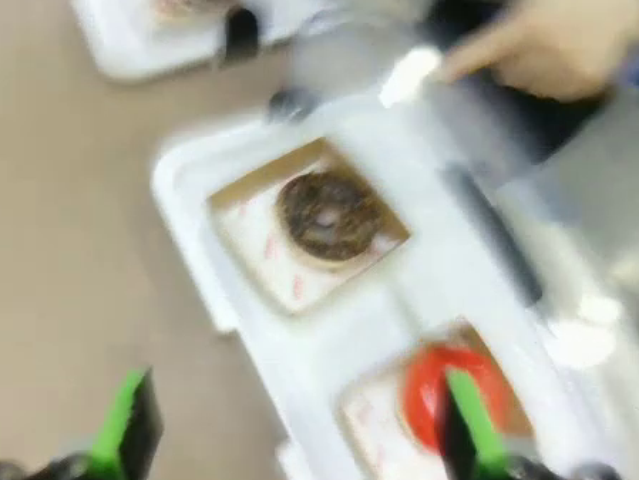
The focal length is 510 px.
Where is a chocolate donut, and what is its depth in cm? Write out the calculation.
Position in the image: (329, 212)
Endpoints: (284, 187), (371, 242)
Apparent size = sqrt((371 - 284)**2 + (242 - 187)**2) = 103 px
Real size ~ 9.3 cm
Depth = focal length * real size / apparent size = 510 * 9.3 / 103 = 46.0 cm
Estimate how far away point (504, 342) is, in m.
0.457
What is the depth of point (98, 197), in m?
0.459
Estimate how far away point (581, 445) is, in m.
0.425
